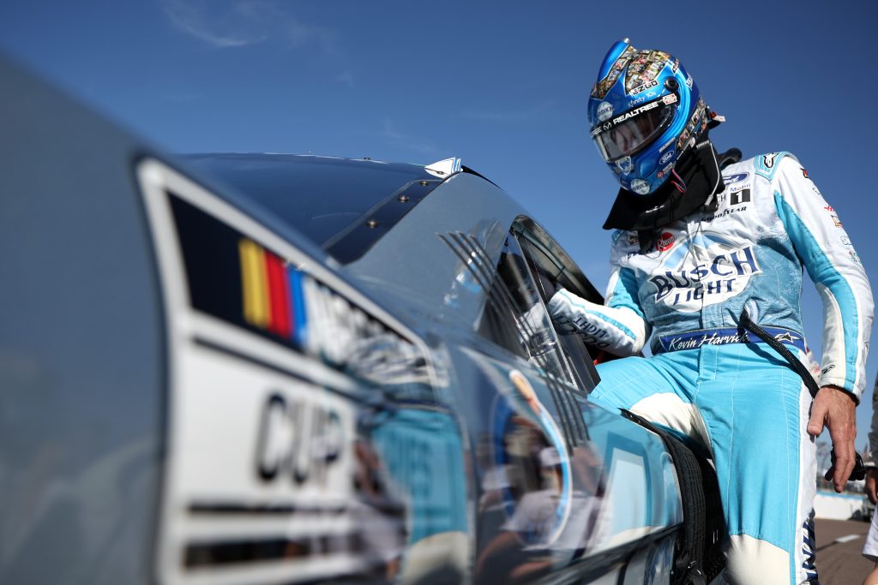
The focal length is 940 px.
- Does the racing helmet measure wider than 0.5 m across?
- No
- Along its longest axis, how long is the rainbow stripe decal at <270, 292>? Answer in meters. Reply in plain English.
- 0.1 m.
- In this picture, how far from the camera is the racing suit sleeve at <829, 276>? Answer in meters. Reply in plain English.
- About 1.8 m.
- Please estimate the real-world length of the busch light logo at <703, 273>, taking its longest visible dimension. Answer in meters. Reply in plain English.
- I'd guess 0.2 m.
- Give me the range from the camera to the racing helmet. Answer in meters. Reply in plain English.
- The camera is 1.9 m from the racing helmet.
